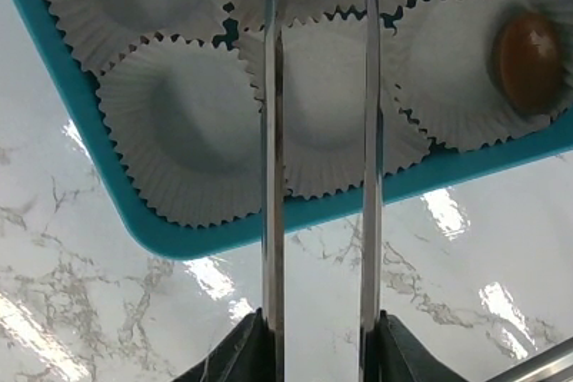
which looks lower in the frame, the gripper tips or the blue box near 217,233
The gripper tips

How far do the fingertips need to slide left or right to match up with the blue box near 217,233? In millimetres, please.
Left by 41 mm

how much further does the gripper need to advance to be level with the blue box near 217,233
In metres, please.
0.067 m

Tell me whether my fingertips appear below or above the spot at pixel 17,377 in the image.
Above

